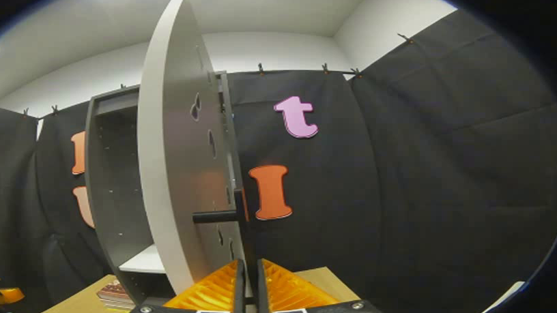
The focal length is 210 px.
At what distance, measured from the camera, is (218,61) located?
1.23 m

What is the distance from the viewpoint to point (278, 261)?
0.94 m

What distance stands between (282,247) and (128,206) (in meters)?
0.75

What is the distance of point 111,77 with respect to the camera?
926 millimetres

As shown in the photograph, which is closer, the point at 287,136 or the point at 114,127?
the point at 114,127

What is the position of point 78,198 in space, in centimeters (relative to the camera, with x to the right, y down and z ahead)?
(-107.6, 19.8, 68.6)

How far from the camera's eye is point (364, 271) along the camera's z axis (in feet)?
3.25

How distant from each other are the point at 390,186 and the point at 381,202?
125mm

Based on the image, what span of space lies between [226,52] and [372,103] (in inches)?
41.08

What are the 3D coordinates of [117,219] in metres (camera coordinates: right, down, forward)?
(-0.519, 0.213, 0.488)

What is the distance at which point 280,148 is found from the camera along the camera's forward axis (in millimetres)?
1051

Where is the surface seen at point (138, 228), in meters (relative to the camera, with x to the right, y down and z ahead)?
(-0.534, 0.299, 0.610)

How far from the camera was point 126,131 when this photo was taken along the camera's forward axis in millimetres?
628

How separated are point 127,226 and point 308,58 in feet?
5.25

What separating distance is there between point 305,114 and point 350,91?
1.304 feet

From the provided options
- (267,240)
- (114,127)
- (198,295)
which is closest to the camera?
(198,295)

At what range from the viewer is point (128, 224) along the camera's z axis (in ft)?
1.80

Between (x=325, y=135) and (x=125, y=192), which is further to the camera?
(x=325, y=135)

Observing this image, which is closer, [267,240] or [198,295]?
[198,295]

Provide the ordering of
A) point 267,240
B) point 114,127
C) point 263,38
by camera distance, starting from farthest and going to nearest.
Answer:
point 263,38 > point 267,240 > point 114,127

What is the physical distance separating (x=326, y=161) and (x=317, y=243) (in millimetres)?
493

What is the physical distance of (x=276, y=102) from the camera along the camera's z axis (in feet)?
3.63

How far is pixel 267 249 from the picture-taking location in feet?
3.08
